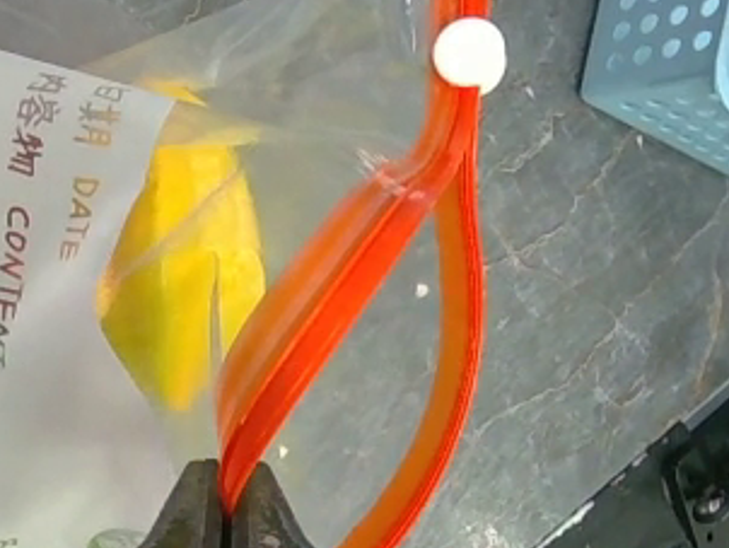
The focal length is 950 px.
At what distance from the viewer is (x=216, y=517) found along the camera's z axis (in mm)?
113

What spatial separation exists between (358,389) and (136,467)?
23.8 cm

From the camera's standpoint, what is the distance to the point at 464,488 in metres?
0.449

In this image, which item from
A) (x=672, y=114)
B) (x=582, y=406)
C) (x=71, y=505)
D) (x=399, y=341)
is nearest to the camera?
(x=71, y=505)

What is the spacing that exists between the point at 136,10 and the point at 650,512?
372 mm

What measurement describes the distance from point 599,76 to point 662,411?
185 millimetres

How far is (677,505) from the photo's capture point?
532 mm

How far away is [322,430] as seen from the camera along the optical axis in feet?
1.319

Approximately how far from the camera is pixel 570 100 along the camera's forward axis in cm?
48.0

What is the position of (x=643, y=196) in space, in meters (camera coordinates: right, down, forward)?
(0.142, -0.039, 0.512)

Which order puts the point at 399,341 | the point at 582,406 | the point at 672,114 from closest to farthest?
the point at 399,341 → the point at 672,114 → the point at 582,406

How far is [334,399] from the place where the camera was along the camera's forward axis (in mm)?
405

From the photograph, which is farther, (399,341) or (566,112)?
(566,112)

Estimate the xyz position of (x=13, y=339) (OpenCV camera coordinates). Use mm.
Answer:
(-69, 13, 178)

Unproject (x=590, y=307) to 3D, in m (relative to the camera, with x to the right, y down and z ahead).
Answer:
(0.112, 0.018, 0.493)

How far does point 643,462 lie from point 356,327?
20.2 cm

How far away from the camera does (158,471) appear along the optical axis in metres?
0.177

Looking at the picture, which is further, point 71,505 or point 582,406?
point 582,406

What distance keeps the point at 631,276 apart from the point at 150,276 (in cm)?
33.4

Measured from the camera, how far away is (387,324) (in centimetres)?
42.0

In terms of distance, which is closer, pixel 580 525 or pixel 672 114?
pixel 672 114

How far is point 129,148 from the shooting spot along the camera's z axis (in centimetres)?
19.3

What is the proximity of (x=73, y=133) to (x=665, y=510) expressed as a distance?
1.428ft
